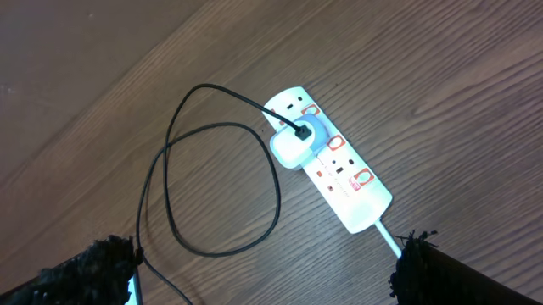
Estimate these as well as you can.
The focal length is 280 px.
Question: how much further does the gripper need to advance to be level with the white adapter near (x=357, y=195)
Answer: Close to 202 mm.

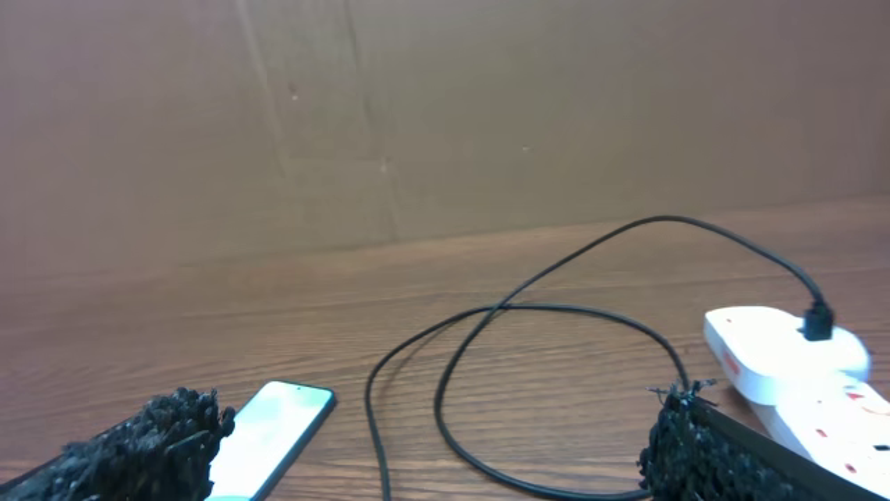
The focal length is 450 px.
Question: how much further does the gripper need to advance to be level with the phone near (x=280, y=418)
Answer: Close to 198 mm.

